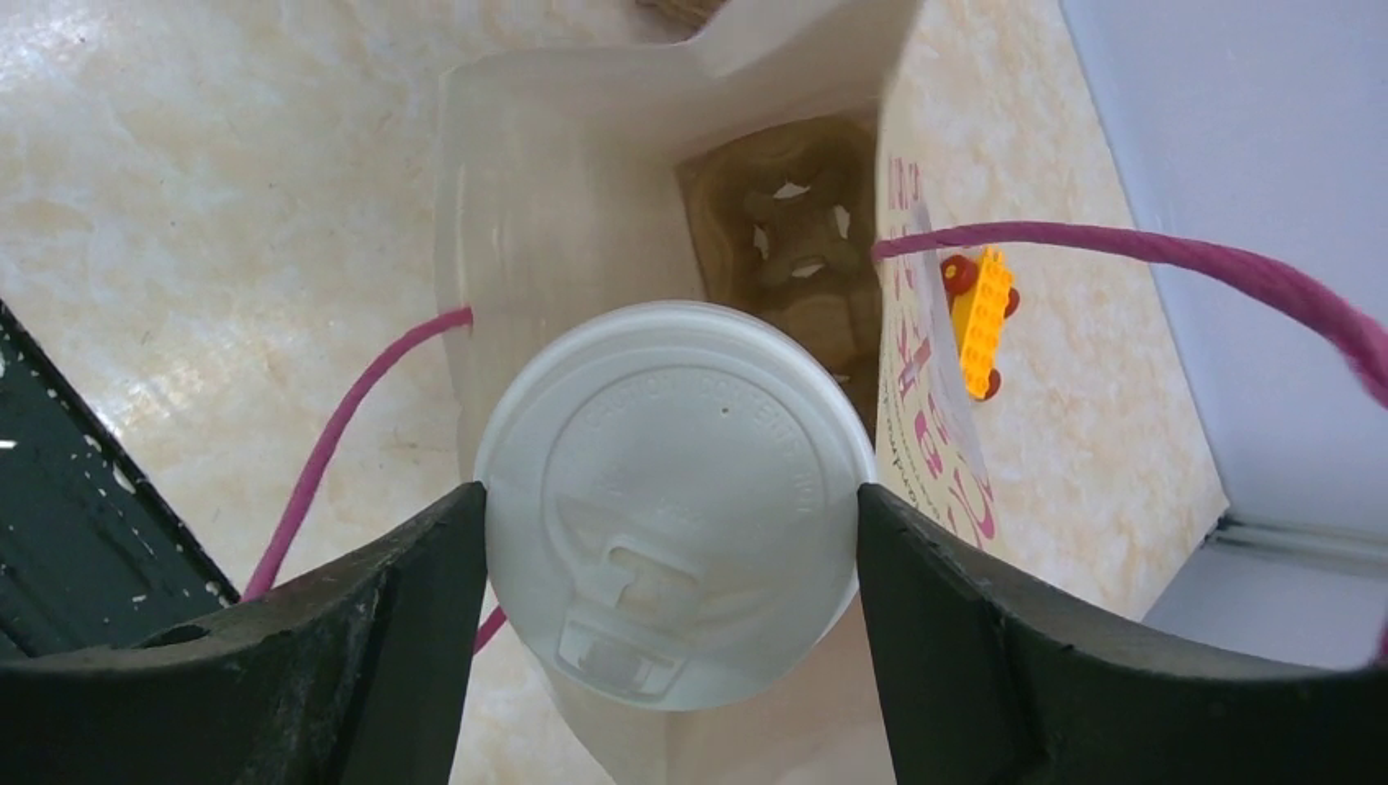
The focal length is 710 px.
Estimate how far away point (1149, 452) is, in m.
0.64
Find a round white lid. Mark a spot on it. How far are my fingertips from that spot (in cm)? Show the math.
Where the fingertips would meet: at (675, 495), depth: about 14.9 cm
Round white lid: at (676, 462), depth: about 14.2 cm
Forward = object depth - fingertip depth = 14.2 - 14.9 = -0.7 cm
Right of the fingertips: about 0.0 cm
Down from the fingertips: about -0.8 cm
Total distance = sqrt(forward^2 + right^2 + down^2) = sqrt((-0.7)^2 + 0.0^2 + (-0.8)^2) = 1.1 cm
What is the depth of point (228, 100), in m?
0.31
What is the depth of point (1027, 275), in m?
0.56
